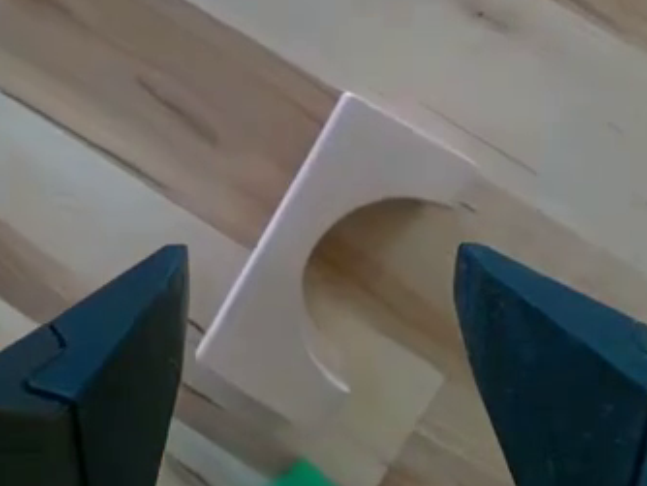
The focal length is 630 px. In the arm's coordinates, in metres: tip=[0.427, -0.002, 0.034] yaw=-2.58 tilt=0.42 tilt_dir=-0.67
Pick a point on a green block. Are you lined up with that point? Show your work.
Green block: at (310, 483)
Going straight down, the gripper lands at: (341, 245)
Gap right in the image: about -0.007 m
Gap up in the image: about -0.056 m
Image right, in the arm's axes = (cos(yaw), sin(yaw)) = (cos(-2.58), sin(-2.58)) = (-0.846, -0.533)
Image up, in the arm's axes = (-sin(yaw), cos(yaw)) = (0.533, -0.846)
Move = gap right * image right + gap up * image up = -0.007 * (-0.846, -0.533) + (-0.056) * (0.533, -0.846) = (-0.024, 0.051) m
Target = tip + move = (0.427, -0.002) + (-0.024, 0.051) = (0.403, 0.049) m
Length of the move = sqrt((-0.024)^2 + 0.051^2) = 0.056 m
Lined up (within 0.02 m)? 0.056 >= 0.02, so no
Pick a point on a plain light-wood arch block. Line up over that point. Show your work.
Plain light-wood arch block: at (376, 161)
Going straight down, the gripper lands at: (341, 245)
Gap right in the image: about 0.009 m
Gap up in the image: about 0.019 m
Image right, in the arm's axes = (cos(yaw), sin(yaw)) = (cos(-2.58), sin(-2.58)) = (-0.846, -0.533)
Image up, in the arm's axes = (-sin(yaw), cos(yaw)) = (0.533, -0.846)
Move = gap right * image right + gap up * image up = 0.009 * (-0.846, -0.533) + 0.019 * (0.533, -0.846) = (0.003, -0.021) m
Target = tip + move = (0.427, -0.002) + (0.003, -0.021) = (0.430, -0.023) m
Length of the move = sqrt(0.003^2 + (-0.021)^2) = 0.021 m
Already lined up (within 0.02 m)? 0.021 >= 0.02, so no
